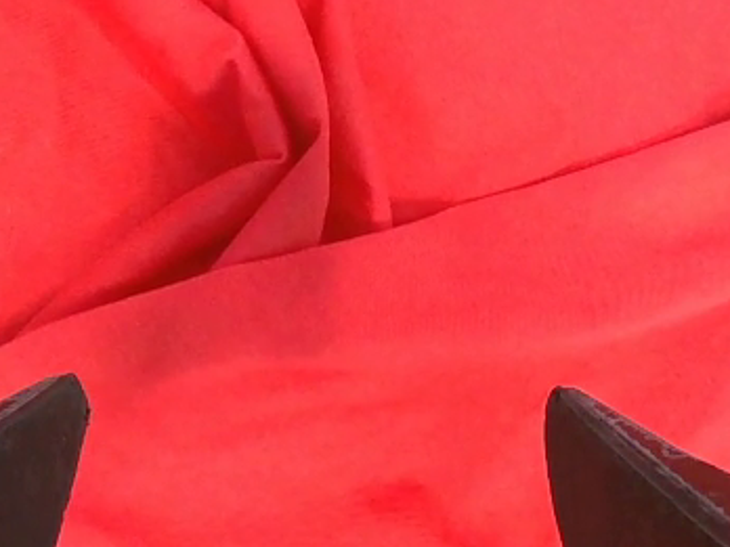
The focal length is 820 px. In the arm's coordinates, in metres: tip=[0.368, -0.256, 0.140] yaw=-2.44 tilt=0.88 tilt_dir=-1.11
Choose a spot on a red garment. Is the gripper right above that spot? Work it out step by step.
Red garment: pixel (556, 47)
Going straight down, the gripper lands at: (236, 354)
Error right in the picture: about 0.115 m
Error up in the picture: about 0.103 m
Picture right, in the arm's axes = (cos(yaw), sin(yaw)) = (cos(-2.44), sin(-2.44)) = (-0.764, -0.645)
Picture up, in the arm's axes = (-sin(yaw), cos(yaw)) = (0.645, -0.764)
Move = error right * picture right + error up * picture up = 0.115 * (-0.764, -0.645) + 0.103 * (0.645, -0.764) = (-0.021, -0.153) m
Goal = tip + move = (0.368, -0.256) + (-0.021, -0.153) = (0.347, -0.409) m
Length of the move = sqrt((-0.021)^2 + (-0.153)^2) = 0.154 m
Lined up (within 0.02 m)? 0.154 >= 0.02, so no
